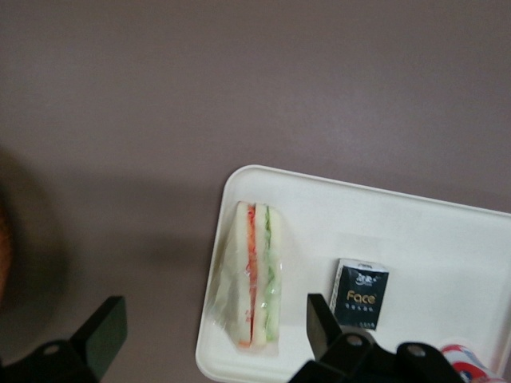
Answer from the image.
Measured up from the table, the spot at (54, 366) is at 272 mm.
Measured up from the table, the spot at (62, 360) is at 270 mm.
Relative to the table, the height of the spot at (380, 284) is 32 mm.
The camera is 357 mm above the table.
